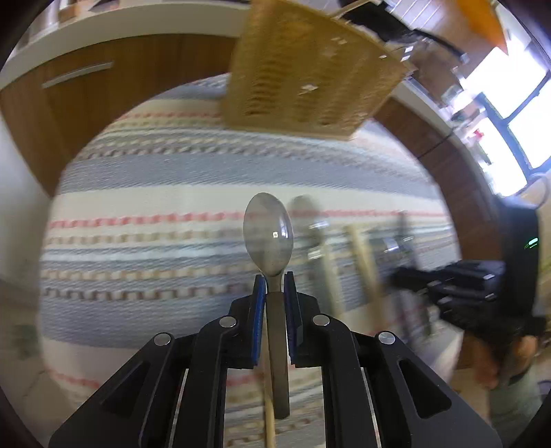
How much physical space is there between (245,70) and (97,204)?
16.7 centimetres

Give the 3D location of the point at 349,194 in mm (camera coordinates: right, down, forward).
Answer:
(83, -39, 226)

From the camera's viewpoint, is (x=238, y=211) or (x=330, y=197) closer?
(x=238, y=211)

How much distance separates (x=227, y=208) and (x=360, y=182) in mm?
168

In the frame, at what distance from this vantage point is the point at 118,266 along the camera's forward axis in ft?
0.394

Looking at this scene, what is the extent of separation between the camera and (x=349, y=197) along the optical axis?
0.224 metres

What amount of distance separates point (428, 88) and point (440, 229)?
0.937m

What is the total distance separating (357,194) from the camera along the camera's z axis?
0.231 m

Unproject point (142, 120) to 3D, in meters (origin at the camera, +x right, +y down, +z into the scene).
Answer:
(-0.140, -0.114, 0.169)

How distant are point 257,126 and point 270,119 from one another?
0.017 metres

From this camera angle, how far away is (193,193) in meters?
0.162

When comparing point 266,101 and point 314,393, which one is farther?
point 266,101

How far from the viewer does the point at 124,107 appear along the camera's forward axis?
0.815 ft

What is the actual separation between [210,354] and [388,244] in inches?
8.86

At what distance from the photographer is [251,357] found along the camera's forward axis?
65 mm

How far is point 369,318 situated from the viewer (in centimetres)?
17.5

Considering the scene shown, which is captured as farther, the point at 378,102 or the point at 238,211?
the point at 378,102

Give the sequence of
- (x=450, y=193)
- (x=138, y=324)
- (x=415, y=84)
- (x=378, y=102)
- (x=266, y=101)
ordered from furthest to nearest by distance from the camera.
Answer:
(x=450, y=193) > (x=415, y=84) > (x=378, y=102) > (x=266, y=101) > (x=138, y=324)

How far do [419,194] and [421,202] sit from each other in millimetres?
14

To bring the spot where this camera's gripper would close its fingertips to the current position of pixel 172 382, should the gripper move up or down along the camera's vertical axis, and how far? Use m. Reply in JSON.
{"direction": "down", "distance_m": 0.018}

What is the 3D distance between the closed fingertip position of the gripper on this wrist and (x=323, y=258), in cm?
6.7

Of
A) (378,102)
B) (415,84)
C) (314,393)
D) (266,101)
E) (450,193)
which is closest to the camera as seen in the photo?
(314,393)

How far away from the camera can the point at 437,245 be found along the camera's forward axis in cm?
27.2

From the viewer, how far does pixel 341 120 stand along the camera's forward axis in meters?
0.225

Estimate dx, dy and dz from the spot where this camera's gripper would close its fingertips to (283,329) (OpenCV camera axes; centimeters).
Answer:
(0.4, 1.6, -3.1)

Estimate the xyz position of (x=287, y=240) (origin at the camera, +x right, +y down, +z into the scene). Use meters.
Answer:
(0.007, 0.006, 0.119)

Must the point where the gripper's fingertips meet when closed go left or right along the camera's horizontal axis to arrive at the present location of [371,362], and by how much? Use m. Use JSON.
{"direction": "right", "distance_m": 0.036}
